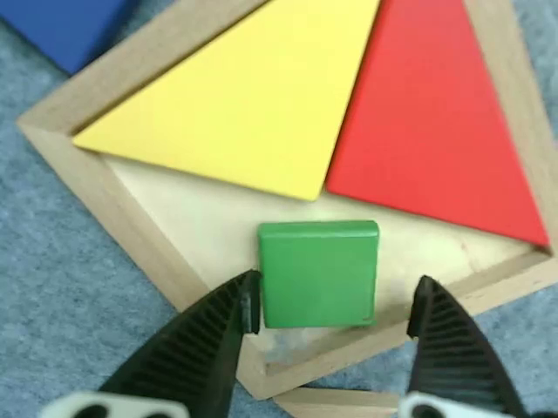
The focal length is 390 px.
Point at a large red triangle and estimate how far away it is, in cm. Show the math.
Position in the image: (436, 131)
Edge pixels: (435, 218), (479, 46)
Apparent span = sqrt((479 - 435)**2 + (218 - 46)**2) = 178 px
True span ~ 4.5 cm
Depth = focal length * true span / apparent span = 390 * 4.5 / 178 = 9.9 cm
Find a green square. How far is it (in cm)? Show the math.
Position in the image: (318, 274)
Edge pixels: (261, 275), (375, 273)
Apparent span = sqrt((375 - 261)**2 + (275 - 273)**2) = 114 px
True span ~ 3.4 cm
Depth = focal length * true span / apparent span = 390 * 3.4 / 114 = 11.6 cm
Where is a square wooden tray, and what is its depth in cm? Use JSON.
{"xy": [131, 235], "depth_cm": 11.8}
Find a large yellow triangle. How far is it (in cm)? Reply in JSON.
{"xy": [244, 96], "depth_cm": 9.9}
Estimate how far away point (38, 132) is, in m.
0.10
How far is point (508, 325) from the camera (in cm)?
14.0
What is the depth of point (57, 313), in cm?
14.2
